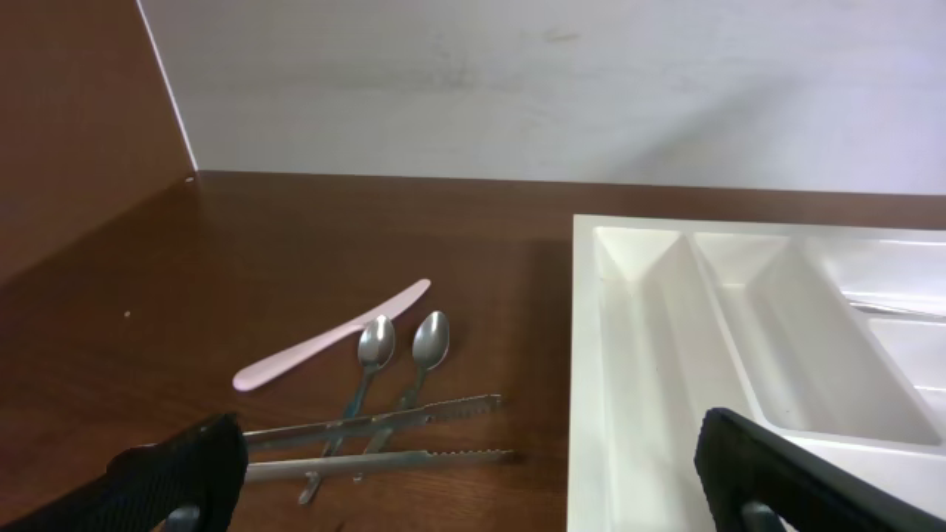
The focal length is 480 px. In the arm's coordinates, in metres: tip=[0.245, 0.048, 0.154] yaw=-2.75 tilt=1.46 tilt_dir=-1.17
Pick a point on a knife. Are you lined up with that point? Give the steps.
Knife: at (260, 371)
Spot straight below the gripper: below the image
Gap right in the image: about -0.160 m
Gap up in the image: about 0.188 m
Image right, in the arm's axes = (cos(yaw), sin(yaw)) = (cos(-2.75), sin(-2.75)) = (-0.924, -0.382)
Image up, in the arm's axes = (-sin(yaw), cos(yaw)) = (0.382, -0.924)
Move = gap right * image right + gap up * image up = -0.160 * (-0.924, -0.382) + 0.188 * (0.382, -0.924) = (0.220, -0.113) m
Target = tip + move = (0.245, 0.048) + (0.220, -0.113) = (0.465, -0.065) m
Distance to move = sqrt(0.220^2 + (-0.113)^2) = 0.247 m
Lined up (within 0.02 m)? 0.247 >= 0.02, so no
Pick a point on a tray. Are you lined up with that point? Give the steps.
Tray: at (717, 324)
Spot straight below the gripper: below the image
Gap right in the image: about 0.151 m
Gap up in the image: about 0.176 m
Image right, in the arm's axes = (cos(yaw), sin(yaw)) = (cos(-2.75), sin(-2.75)) = (-0.924, -0.382)
Image up, in the arm's axes = (-sin(yaw), cos(yaw)) = (0.382, -0.924)
Move = gap right * image right + gap up * image up = 0.151 * (-0.924, -0.382) + 0.176 * (0.382, -0.924) = (-0.072, -0.220) m
Target = tip + move = (0.245, 0.048) + (-0.072, -0.220) = (0.173, -0.172) m
Distance to move = sqrt((-0.072)^2 + (-0.220)^2) = 0.231 m
Lined up (within 0.02 m)? 0.231 >= 0.02, so no
